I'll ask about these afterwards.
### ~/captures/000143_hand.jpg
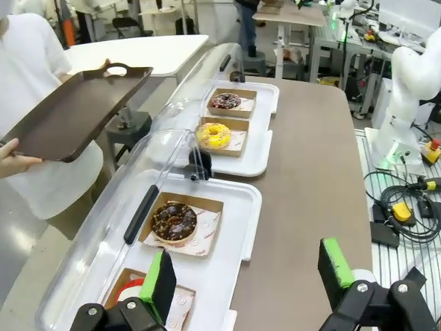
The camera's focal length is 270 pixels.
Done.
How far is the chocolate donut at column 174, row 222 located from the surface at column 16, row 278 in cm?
155.5

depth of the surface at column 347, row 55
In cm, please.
185.0

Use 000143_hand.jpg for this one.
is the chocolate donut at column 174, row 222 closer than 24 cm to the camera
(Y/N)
N

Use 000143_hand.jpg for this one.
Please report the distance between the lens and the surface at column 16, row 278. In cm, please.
126.8

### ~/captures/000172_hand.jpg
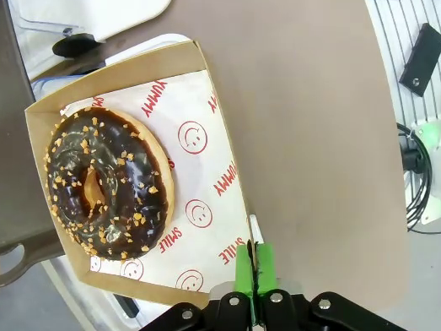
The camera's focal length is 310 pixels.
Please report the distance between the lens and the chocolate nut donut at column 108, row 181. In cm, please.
15.0

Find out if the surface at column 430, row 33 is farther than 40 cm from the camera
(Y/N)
Y

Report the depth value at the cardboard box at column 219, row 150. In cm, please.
15.7

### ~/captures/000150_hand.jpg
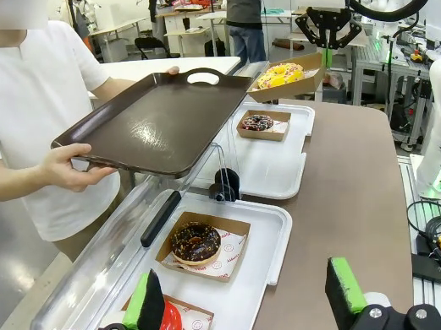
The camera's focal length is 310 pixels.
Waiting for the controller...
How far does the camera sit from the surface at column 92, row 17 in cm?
363.9

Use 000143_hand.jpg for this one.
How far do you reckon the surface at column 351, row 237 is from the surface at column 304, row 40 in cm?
347.7

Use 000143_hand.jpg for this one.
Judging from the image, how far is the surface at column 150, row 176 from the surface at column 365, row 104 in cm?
232.1

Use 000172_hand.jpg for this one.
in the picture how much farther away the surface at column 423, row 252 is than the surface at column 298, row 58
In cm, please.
102.1

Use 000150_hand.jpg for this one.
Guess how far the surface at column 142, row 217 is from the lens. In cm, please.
40.9

